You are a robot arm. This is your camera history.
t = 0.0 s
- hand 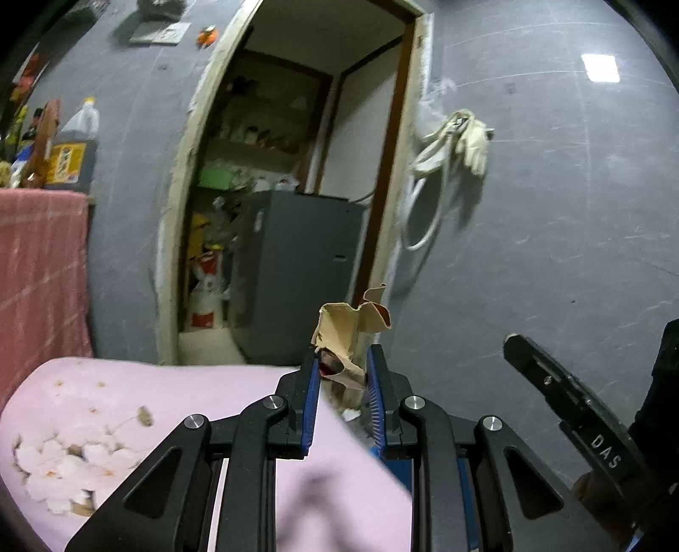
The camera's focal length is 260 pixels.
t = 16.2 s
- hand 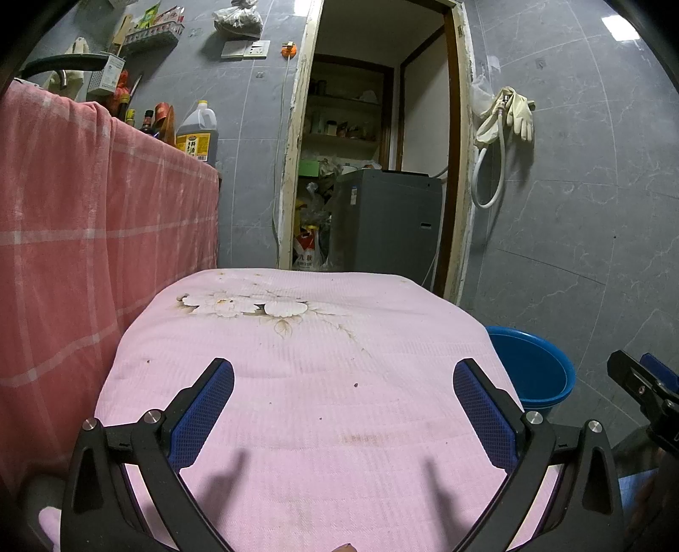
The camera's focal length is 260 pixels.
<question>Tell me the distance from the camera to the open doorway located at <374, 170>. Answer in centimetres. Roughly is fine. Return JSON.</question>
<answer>{"result_cm": 120}</answer>
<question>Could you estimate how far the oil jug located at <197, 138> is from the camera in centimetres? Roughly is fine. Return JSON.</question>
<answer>{"result_cm": 61}</answer>
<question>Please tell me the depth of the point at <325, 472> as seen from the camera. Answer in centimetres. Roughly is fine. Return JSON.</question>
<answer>{"result_cm": 12}</answer>
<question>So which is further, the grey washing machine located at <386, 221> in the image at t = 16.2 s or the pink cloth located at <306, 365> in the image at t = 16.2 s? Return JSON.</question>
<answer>{"result": "grey washing machine"}</answer>
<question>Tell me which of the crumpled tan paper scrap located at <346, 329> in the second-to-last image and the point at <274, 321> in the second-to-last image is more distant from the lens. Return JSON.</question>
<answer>{"result": "point at <274, 321> in the second-to-last image"}</answer>
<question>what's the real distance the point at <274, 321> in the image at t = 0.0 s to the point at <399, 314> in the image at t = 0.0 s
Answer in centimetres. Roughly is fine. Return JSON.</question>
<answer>{"result_cm": 56}</answer>
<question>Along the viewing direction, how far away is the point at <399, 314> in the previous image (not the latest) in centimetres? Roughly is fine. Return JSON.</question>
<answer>{"result_cm": 102}</answer>
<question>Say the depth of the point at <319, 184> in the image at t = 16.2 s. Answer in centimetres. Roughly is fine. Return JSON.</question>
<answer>{"result_cm": 176}</answer>
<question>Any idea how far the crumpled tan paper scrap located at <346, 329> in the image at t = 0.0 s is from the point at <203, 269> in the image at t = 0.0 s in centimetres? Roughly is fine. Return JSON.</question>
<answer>{"result_cm": 154}</answer>
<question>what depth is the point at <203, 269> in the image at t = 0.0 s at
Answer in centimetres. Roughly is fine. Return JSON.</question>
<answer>{"result_cm": 142}</answer>
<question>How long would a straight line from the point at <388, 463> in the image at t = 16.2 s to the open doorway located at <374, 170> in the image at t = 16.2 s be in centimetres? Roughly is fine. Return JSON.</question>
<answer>{"result_cm": 128}</answer>
